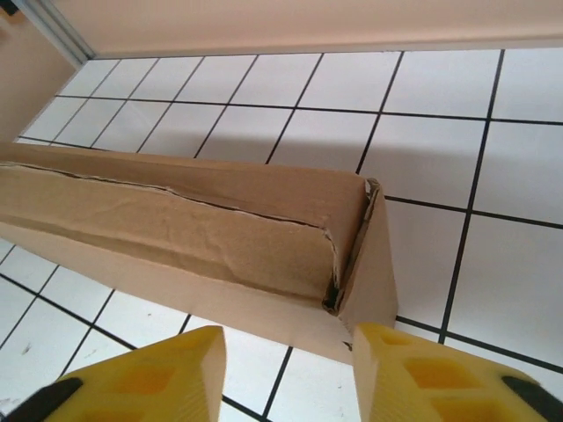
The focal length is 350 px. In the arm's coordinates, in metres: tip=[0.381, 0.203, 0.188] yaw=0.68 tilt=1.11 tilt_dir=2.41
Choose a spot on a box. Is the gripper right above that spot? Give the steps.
Box: pixel (176, 229)
Where the gripper would land: (368, 412)
Offset right in the image ~ -0.054 m
Offset up in the image ~ 0.057 m
Image right, in the arm's axes = (cos(yaw), sin(yaw)) = (cos(0.68), sin(0.68)) = (0.778, 0.629)
Image up, in the arm's axes = (-sin(yaw), cos(yaw)) = (-0.629, 0.778)
Move = offset right * image right + offset up * image up = -0.054 * (0.778, 0.629) + 0.057 * (-0.629, 0.778) = (-0.078, 0.010) m
New position = tip + move = (0.381, 0.203) + (-0.078, 0.010) = (0.303, 0.213) m
Length of the move = sqrt((-0.078)**2 + 0.010**2) = 0.079 m
Lined up (within 0.02 m)? 0.079 >= 0.02, so no
